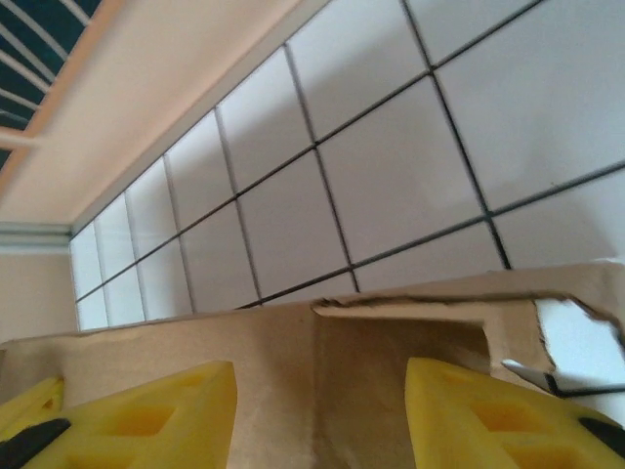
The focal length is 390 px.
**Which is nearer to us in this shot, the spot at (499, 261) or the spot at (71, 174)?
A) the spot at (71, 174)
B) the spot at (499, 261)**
B

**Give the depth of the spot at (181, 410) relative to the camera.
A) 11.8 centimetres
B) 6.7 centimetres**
B

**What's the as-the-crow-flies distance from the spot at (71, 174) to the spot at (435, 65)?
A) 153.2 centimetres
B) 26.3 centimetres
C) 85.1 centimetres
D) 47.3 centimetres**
D

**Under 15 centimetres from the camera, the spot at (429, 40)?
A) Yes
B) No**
B

